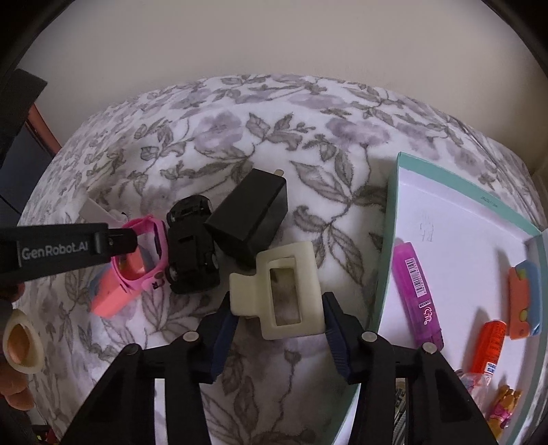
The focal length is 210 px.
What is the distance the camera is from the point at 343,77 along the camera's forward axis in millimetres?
258

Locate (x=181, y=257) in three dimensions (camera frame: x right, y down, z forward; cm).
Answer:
(-6.0, 1.0, 12.1)

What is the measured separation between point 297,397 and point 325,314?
0.198 feet

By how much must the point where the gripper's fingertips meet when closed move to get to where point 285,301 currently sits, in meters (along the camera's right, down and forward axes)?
(0.004, 0.001, 0.000)

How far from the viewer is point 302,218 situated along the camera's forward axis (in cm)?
15.4

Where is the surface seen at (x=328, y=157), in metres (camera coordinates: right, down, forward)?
(0.046, -0.075, 0.175)

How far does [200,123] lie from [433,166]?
257 millimetres

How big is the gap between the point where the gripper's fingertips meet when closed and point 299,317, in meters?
0.027

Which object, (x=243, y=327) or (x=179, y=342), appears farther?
(x=243, y=327)

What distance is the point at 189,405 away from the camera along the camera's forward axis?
0.043 metres

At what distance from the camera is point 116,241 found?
0.343ft

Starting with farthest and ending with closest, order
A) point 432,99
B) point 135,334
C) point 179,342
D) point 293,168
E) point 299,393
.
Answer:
point 432,99 → point 293,168 → point 135,334 → point 299,393 → point 179,342

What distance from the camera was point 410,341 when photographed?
0.348 feet

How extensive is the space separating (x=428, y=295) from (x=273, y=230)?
0.113m

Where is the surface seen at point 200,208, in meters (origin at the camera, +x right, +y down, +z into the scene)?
(-0.054, -0.023, 0.141)

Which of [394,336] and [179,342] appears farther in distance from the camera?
[394,336]

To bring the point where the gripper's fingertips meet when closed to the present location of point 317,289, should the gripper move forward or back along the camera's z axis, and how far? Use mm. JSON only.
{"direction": "back", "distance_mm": 26}

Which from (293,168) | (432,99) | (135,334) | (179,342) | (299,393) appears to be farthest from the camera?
(432,99)

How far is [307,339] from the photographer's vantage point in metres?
0.119

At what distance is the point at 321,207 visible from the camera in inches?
6.15

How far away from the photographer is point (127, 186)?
0.181 meters

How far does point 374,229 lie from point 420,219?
4.4 centimetres

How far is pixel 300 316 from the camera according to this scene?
0.330 ft

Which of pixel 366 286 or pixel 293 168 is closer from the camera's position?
pixel 366 286

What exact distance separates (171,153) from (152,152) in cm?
3.6

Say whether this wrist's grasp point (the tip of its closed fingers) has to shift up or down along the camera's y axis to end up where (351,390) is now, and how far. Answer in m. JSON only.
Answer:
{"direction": "down", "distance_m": 0.042}

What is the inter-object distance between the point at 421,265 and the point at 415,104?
26.7cm
